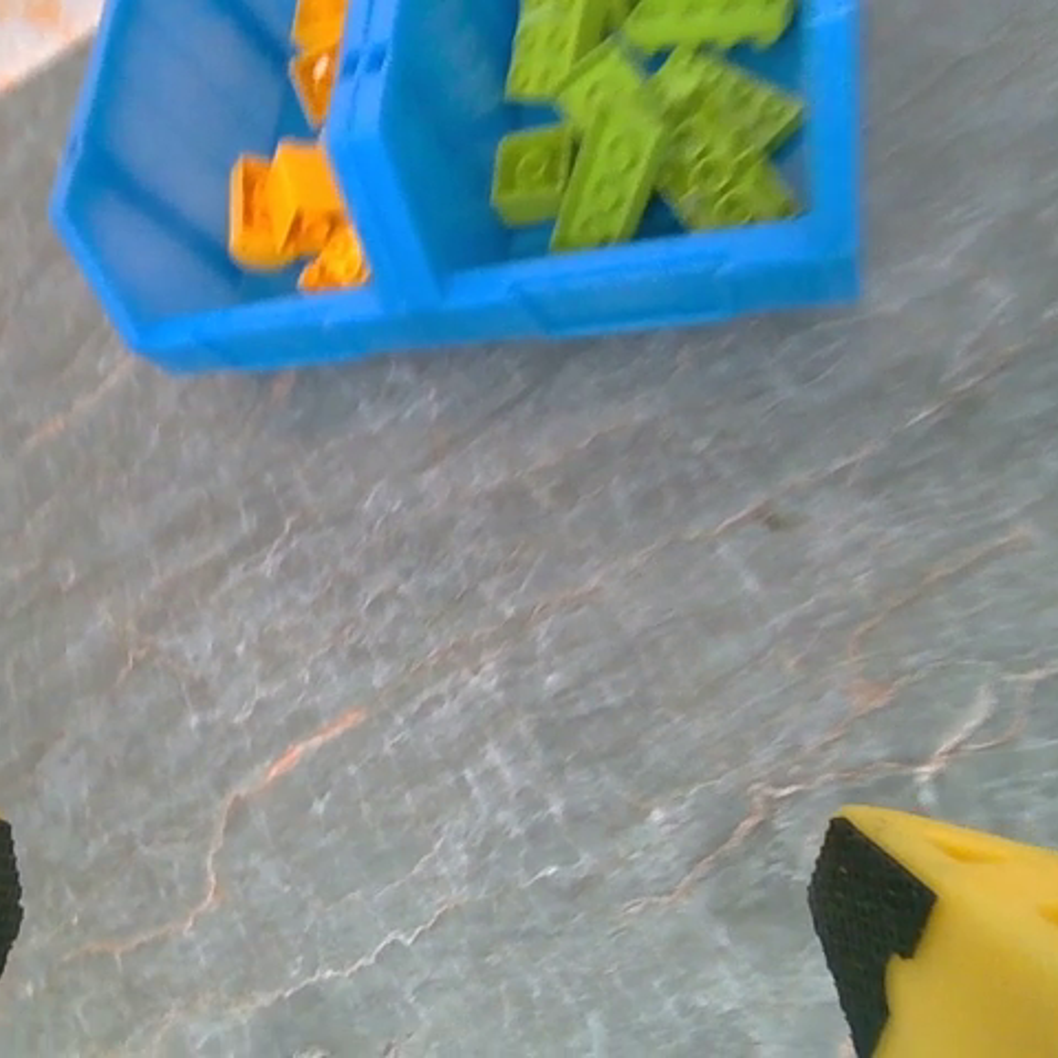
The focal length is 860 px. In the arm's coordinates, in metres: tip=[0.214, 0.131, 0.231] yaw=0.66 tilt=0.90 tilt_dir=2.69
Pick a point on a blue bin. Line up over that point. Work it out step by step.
Blue bin: pixel (188, 89)
Where the gripper would land: (743, 819)
Offset right in the image ≈ -0.208 m
Offset up in the image ≈ 0.341 m
Image right, in the arm's axes = (cos(yaw), sin(yaw)) = (cos(0.66), sin(0.66)) = (0.790, 0.613)
Image up, in the arm's axes = (-sin(yaw), cos(yaw)) = (-0.613, 0.790)
Move = offset right × image right + offset up × image up = -0.208 × (0.790, 0.613) + 0.341 × (-0.613, 0.790) = (-0.373, 0.142) m
Goal = tip + move = (0.214, 0.131) + (-0.373, 0.142) = (-0.159, 0.273) m
Length of the move = √((-0.373)² + 0.142²) = 0.399 m
Already lined up (within 0.02 m)? 0.399 ≥ 0.02, so no
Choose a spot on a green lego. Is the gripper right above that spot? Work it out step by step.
Green lego: pixel (536, 155)
Where the gripper would land: (743, 819)
Offset right in the image ≈ -0.047 m
Offset up in the image ≈ 0.264 m
Image right, in the arm's axes = (cos(yaw), sin(yaw)) = (cos(0.66), sin(0.66)) = (0.790, 0.613)
Image up, in the arm's axes = (-sin(yaw), cos(yaw)) = (-0.613, 0.790)
Move = offset right × image right + offset up × image up = -0.047 × (0.790, 0.613) + 0.264 × (-0.613, 0.790) = (-0.199, 0.180) m
Goal = tip + move = (0.214, 0.131) + (-0.199, 0.180) = (0.015, 0.311) m
Length of the move = √((-0.199)² + 0.180²) = 0.268 m
Lined up (within 0.02 m)? 0.268 ≥ 0.02, so no
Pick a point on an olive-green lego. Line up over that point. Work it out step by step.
Olive-green lego: pixel (697, 78)
Where the gripper would land: (743, 819)
Offset right in the image ≈ 0.020 m, after correcting for the viewing angle (in raw pixels, the point is left of the landing spot)
Offset up in the image ≈ 0.281 m
Image right, in the arm's axes = (cos(yaw), sin(yaw)) = (cos(0.66), sin(0.66)) = (0.790, 0.613)
Image up, in the arm's axes = (-sin(yaw), cos(yaw)) = (-0.613, 0.790)
Move = offset right × image right + offset up × image up = 0.020 × (0.790, 0.613) + 0.281 × (-0.613, 0.790) = (-0.156, 0.234) m
Goal = tip + move = (0.214, 0.131) + (-0.156, 0.234) = (0.058, 0.365) m
Length of the move = √((-0.156)² + 0.234²) = 0.281 m
Already lined up (within 0.02 m)? 0.281 ≥ 0.02, so no
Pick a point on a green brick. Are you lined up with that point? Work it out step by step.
Green brick: pixel (536, 67)
Where the gripper would land: (743, 819)
Offset right in the image ≈ -0.043 m
Offset up in the image ≈ 0.307 m
Image right, in the arm's axes = (cos(yaw), sin(yaw)) = (cos(0.66), sin(0.66)) = (0.790, 0.613)
Image up, in the arm's axes = (-sin(yaw), cos(yaw)) = (-0.613, 0.790)
Move = offset right × image right + offset up × image up = -0.043 × (0.790, 0.613) + 0.307 × (-0.613, 0.790) = (-0.222, 0.216) m
Goal = tip + move = (0.214, 0.131) + (-0.222, 0.216) = (-0.008, 0.347) m
Length of the move = √((-0.222)² + 0.216²) = 0.310 m
Lined up (within 0.02 m)? 0.310 ≥ 0.02, so no
